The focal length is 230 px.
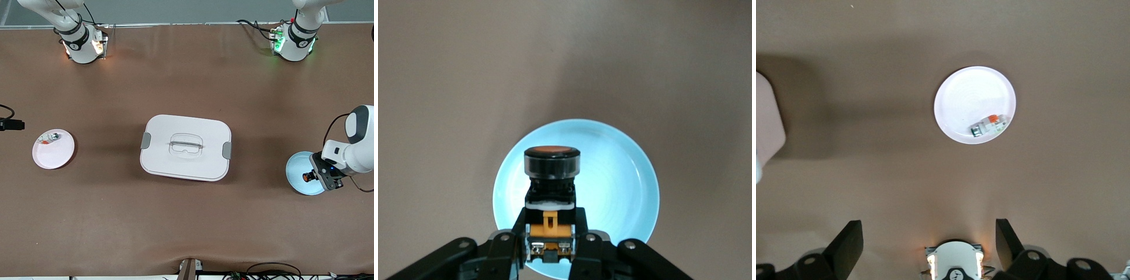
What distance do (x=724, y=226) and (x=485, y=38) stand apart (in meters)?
0.36

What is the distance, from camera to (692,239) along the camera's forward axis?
0.910ft

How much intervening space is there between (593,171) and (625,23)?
172 millimetres

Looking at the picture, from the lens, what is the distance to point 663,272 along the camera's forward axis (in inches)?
3.59

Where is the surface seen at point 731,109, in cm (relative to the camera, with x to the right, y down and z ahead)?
(19.5, -3.9, 26.5)

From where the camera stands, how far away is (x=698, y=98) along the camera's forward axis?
0.26m

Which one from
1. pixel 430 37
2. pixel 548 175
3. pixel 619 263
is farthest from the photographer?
pixel 430 37

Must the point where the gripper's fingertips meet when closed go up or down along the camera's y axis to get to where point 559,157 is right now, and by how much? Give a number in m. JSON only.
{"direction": "up", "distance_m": 0.054}

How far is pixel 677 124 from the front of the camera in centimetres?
26.5

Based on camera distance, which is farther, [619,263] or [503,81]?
[503,81]

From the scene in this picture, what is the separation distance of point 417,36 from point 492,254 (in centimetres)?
26.1

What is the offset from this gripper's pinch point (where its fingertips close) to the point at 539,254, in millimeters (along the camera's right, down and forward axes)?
(-5, 1, -36)

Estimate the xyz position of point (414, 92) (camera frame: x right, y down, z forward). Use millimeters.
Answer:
(-172, -56, 254)

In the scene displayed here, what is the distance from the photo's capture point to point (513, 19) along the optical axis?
0.25 metres

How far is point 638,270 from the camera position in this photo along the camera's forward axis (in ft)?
0.32

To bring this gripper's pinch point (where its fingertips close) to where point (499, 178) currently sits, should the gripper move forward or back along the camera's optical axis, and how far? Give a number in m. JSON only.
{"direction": "forward", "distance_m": 0.084}

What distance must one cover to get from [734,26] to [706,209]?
21.6cm

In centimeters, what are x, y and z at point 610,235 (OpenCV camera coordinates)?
(5.2, 11.1, 26.9)

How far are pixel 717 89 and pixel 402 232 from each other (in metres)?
0.41

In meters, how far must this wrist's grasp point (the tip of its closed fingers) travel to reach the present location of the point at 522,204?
0.10

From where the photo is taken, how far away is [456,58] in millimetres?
252

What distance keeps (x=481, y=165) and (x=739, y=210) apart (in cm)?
31.7

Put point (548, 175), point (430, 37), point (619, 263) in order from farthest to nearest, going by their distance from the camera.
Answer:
point (430, 37)
point (548, 175)
point (619, 263)

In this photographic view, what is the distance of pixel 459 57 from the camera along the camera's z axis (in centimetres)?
25.2

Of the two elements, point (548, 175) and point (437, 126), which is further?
point (437, 126)

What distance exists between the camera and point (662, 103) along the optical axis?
0.860ft

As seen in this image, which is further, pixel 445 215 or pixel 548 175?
pixel 445 215
